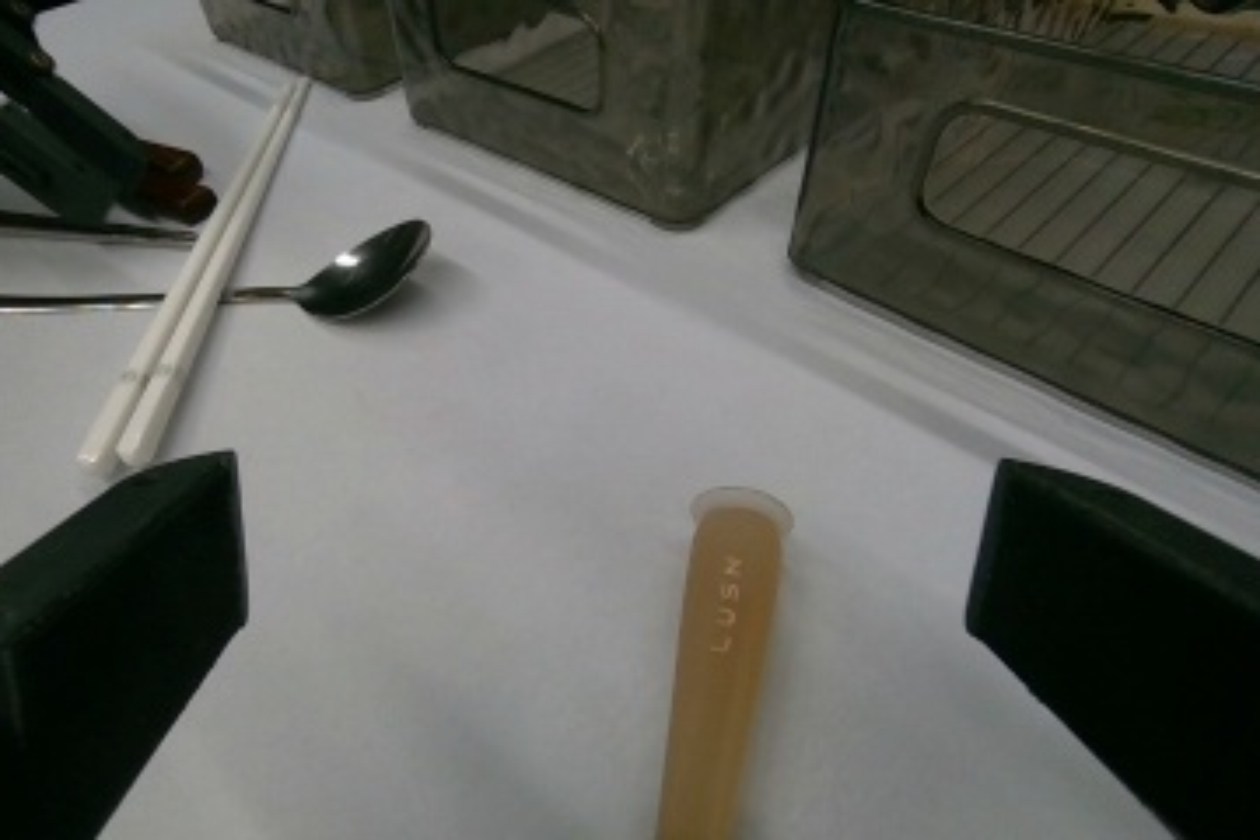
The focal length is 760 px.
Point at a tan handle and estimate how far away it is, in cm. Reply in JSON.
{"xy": [733, 586], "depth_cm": 14.4}
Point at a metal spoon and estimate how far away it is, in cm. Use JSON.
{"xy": [365, 271], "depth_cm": 22.9}
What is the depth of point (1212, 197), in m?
0.228
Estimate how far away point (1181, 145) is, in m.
0.143
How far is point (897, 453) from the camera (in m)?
0.178
